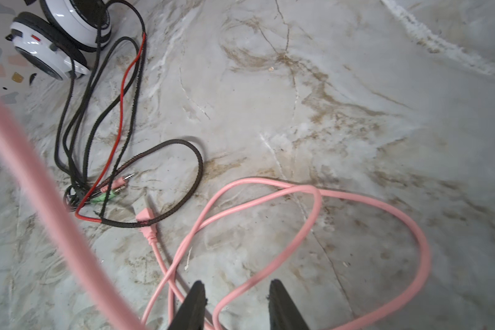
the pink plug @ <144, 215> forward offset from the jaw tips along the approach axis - 10.3cm.
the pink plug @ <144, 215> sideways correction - 8.8cm to the left.
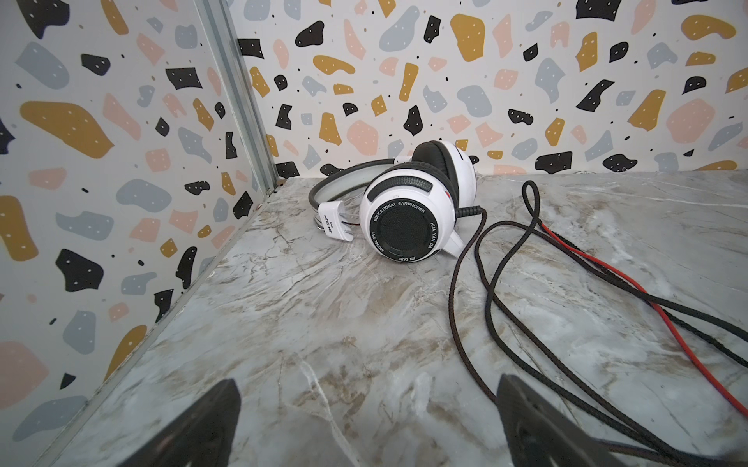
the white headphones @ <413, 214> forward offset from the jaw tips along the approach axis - 16.7cm.
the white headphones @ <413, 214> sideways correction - 4.4cm to the right.
